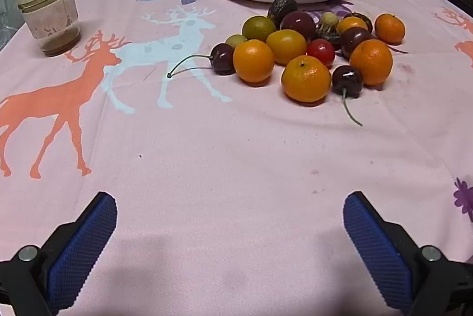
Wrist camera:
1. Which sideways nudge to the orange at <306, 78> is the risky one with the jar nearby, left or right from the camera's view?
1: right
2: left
2
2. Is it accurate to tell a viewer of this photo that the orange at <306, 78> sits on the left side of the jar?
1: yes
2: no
2
